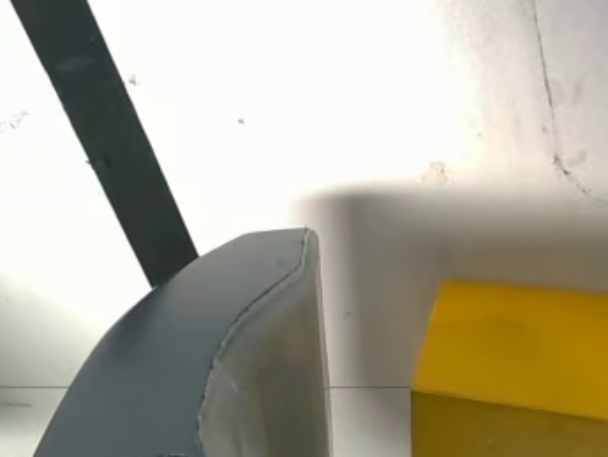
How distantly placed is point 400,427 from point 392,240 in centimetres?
6.3

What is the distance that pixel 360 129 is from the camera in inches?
5.99

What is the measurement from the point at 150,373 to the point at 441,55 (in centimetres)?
8.8

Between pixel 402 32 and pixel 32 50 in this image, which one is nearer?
pixel 402 32

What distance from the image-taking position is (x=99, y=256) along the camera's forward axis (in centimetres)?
19.7

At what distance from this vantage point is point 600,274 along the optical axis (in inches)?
5.94

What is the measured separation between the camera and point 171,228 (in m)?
0.183

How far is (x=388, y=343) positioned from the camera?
180mm

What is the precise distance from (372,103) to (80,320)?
0.120 metres

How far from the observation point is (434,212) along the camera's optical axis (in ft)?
0.513

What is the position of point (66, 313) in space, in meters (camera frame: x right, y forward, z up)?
(-0.074, 0.214, -0.027)

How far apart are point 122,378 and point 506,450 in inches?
3.18

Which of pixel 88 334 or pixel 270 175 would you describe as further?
pixel 88 334

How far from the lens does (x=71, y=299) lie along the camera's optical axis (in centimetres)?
21.0

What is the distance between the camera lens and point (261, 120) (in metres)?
0.159

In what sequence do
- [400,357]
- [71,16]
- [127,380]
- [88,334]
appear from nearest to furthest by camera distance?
[127,380], [71,16], [400,357], [88,334]

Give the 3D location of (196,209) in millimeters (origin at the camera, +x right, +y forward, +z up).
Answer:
(-27, 177, 5)

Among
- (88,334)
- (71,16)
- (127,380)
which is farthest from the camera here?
(88,334)

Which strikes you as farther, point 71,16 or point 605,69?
point 71,16

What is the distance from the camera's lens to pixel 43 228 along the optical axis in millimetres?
198

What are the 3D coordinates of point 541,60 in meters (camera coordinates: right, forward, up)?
(0.045, 0.133, 0.031)

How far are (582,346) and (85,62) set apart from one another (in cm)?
12.8
